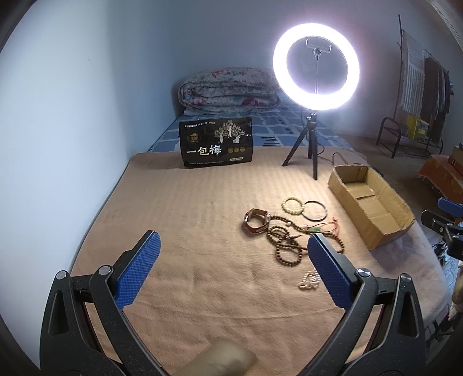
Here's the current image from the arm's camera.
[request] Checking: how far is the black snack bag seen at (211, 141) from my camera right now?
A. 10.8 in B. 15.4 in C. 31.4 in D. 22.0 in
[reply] D
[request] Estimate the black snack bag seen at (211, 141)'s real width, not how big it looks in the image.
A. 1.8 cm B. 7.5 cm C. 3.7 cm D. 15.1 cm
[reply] D
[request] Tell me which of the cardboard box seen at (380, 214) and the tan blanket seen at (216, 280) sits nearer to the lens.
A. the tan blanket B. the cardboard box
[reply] A
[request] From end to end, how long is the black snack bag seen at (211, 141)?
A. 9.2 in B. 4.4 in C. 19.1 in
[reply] A
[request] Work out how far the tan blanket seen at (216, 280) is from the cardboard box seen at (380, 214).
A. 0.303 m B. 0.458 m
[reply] B
